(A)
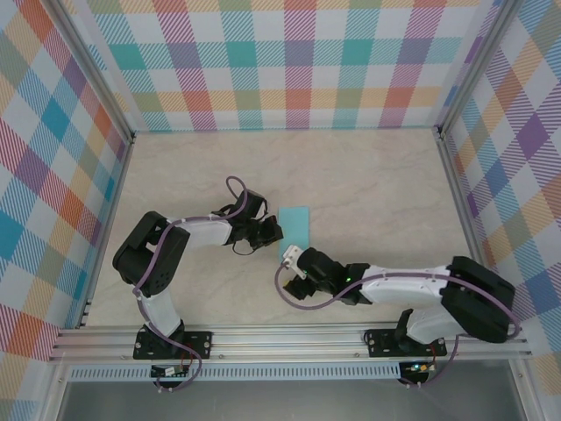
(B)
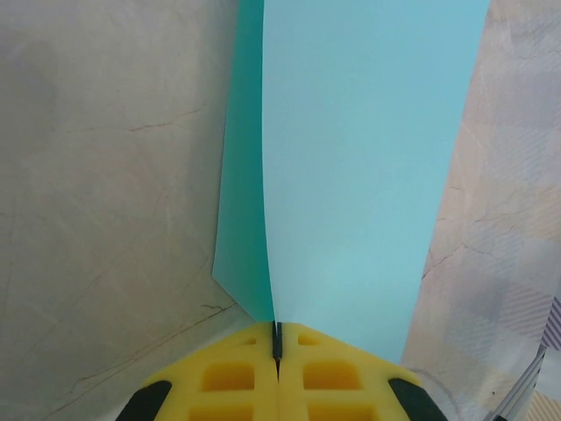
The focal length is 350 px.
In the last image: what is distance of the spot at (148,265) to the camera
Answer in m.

0.080

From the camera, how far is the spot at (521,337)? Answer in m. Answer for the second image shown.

0.412

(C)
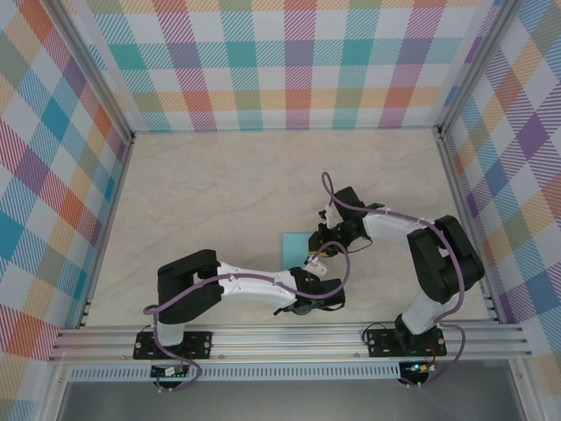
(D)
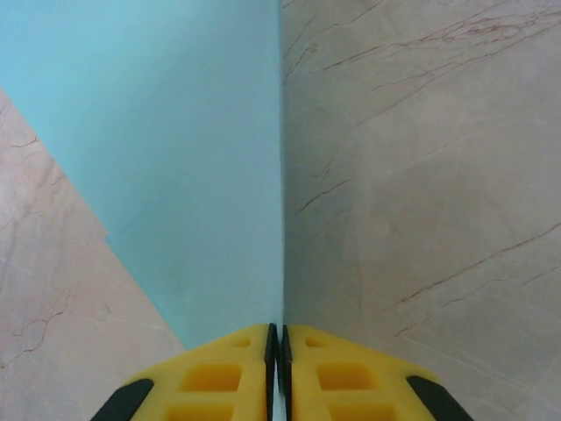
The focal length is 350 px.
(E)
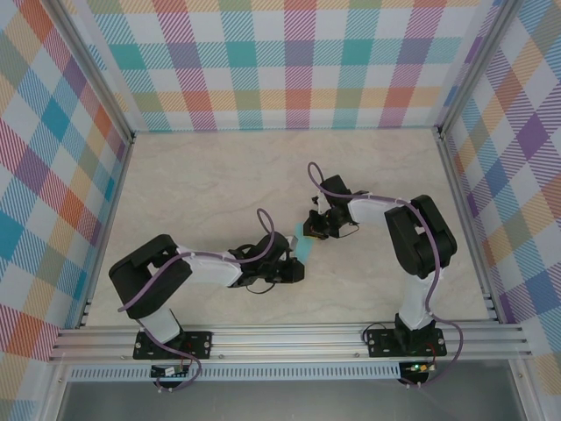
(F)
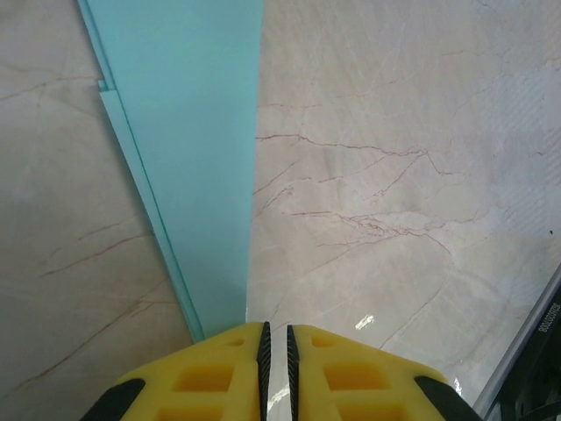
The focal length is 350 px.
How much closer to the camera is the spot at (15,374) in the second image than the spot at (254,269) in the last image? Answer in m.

0.032

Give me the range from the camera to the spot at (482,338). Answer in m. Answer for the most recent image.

0.212

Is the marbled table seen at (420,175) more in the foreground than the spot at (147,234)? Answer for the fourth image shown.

Yes.

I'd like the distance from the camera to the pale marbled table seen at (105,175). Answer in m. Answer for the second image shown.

0.069

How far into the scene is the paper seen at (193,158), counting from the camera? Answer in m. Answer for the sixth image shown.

0.083

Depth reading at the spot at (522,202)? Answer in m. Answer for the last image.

0.242

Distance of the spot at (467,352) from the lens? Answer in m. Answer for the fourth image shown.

0.091

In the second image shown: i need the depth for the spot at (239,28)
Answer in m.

0.081

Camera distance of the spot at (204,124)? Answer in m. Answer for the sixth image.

0.084

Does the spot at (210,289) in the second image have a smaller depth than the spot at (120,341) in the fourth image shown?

Yes.

